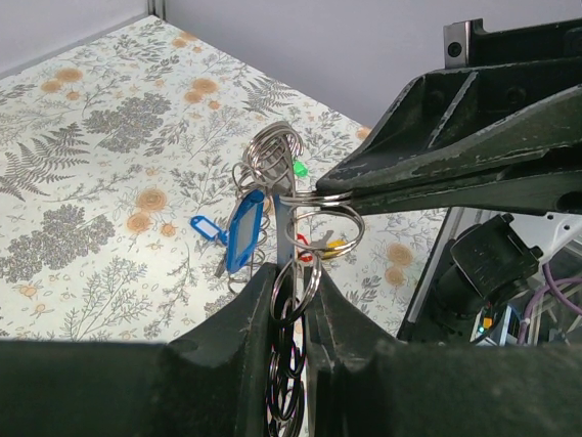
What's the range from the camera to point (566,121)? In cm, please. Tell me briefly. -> Point (566,121) is at a depth of 11.7 cm.
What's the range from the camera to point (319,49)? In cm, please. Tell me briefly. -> Point (319,49) is at a depth of 75.5 cm.
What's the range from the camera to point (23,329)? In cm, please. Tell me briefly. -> Point (23,329) is at a depth of 41.0 cm.
